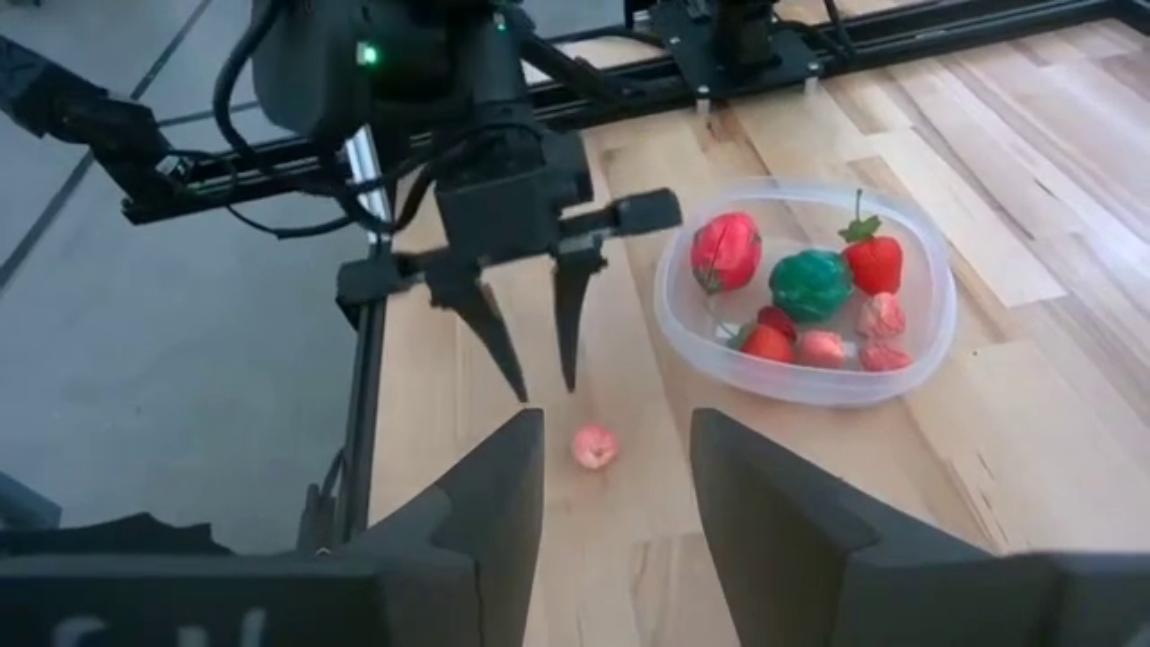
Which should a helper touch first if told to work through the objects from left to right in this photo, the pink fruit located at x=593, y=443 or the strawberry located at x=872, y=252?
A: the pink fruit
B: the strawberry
A: the pink fruit

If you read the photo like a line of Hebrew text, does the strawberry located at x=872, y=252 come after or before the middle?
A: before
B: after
A: before

